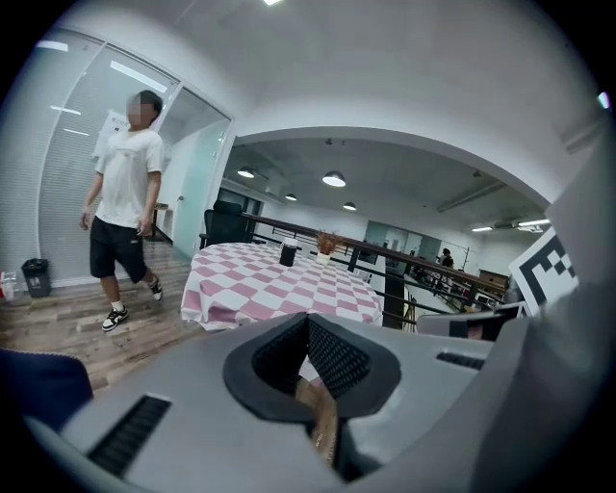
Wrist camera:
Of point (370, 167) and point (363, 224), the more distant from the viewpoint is point (363, 224).
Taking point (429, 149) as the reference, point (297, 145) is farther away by 2.6 meters.
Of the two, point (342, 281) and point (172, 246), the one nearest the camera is point (342, 281).
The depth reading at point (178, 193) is 2.1 meters.
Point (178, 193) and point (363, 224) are 5.8 meters apart.
